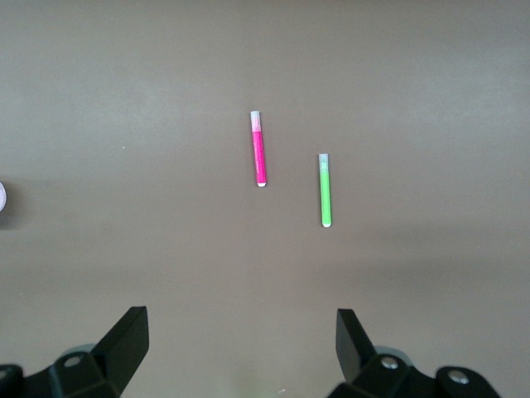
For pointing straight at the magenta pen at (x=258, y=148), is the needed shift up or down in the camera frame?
up

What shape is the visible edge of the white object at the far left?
Rounded.

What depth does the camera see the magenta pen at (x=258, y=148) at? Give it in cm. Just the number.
57.6

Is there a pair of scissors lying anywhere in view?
No, there isn't.

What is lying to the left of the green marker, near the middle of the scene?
A pink marker.

